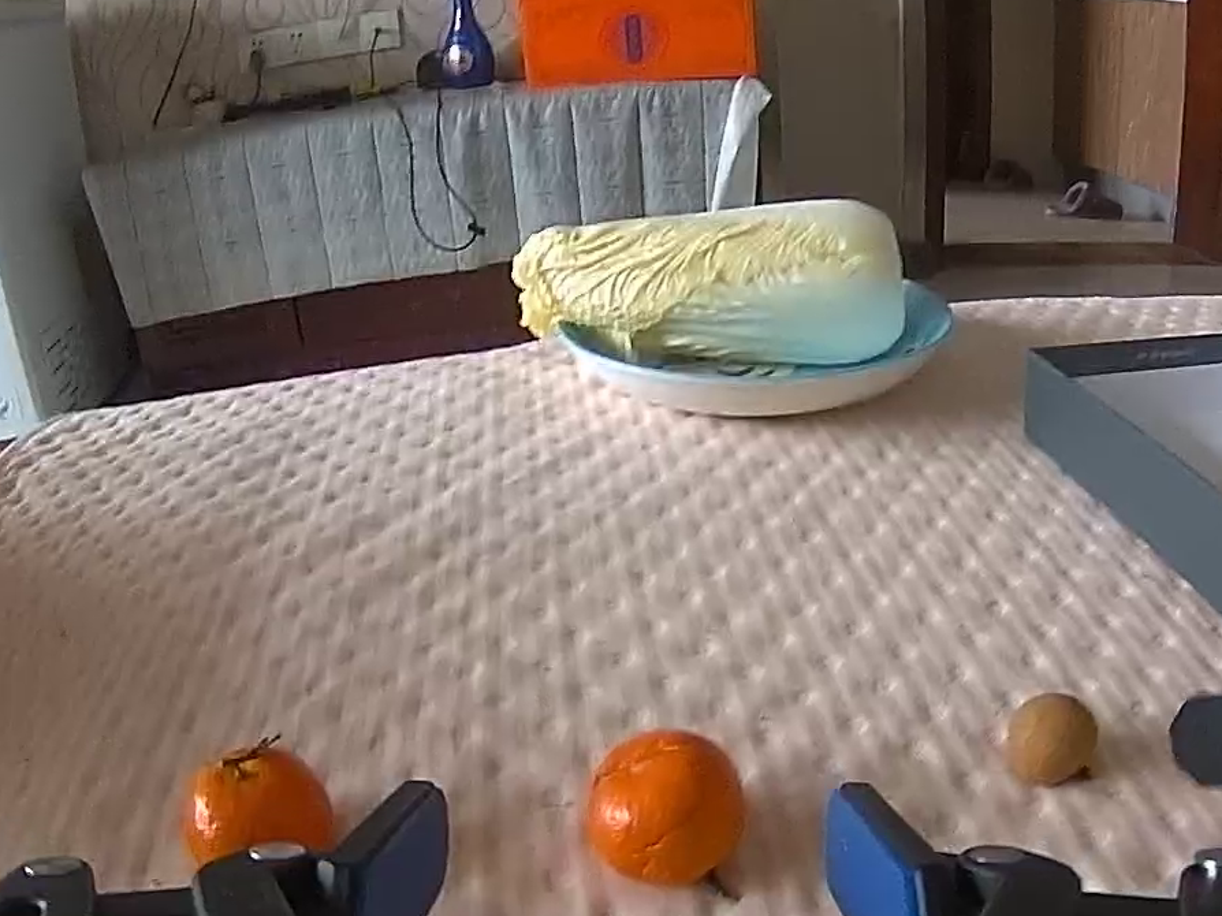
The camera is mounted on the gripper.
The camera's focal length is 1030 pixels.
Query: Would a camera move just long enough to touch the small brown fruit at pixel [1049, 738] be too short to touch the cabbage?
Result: Yes
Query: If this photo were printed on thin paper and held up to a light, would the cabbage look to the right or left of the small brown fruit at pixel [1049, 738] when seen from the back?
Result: Right
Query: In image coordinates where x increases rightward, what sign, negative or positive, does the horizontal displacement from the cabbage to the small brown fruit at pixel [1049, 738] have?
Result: Positive
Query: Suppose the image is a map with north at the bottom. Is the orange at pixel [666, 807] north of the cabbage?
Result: Yes
